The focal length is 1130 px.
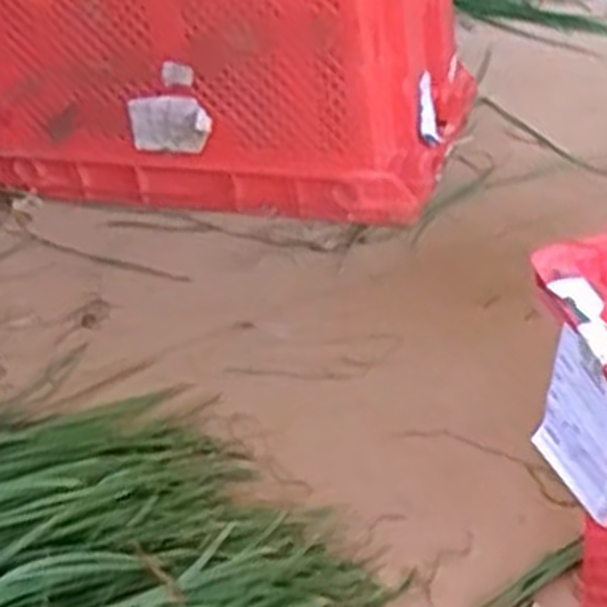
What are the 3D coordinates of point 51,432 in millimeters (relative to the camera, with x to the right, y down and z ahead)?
(-255, 131, 1161)

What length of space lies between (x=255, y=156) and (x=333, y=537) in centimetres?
62.2

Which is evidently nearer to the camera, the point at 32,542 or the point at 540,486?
the point at 32,542

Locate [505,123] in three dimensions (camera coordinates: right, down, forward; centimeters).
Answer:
(30.0, -26.7, 168.7)

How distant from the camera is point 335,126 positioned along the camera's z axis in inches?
56.65

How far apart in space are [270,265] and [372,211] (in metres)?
0.167

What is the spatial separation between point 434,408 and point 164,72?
0.573m

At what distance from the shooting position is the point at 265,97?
1.458 metres

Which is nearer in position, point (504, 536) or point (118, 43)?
point (504, 536)

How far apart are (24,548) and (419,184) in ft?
2.453

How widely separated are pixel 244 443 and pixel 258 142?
506mm

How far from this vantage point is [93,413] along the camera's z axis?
118.7 cm

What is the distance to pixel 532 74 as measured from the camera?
1.861 meters

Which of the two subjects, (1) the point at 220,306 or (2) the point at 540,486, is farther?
(1) the point at 220,306

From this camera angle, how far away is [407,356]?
4.122 feet

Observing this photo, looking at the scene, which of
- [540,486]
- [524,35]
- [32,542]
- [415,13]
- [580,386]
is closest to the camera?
[580,386]

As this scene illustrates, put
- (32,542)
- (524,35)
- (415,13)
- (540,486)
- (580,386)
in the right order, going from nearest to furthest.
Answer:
(580,386) → (32,542) → (540,486) → (415,13) → (524,35)

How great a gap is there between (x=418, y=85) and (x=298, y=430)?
55.3 cm

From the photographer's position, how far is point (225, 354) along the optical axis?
1.264 metres

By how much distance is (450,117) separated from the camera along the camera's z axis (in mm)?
1642

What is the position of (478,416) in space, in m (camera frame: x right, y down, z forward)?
(0.182, 0.118, 1.169)

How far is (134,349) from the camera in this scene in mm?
1292

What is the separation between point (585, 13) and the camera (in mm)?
2017
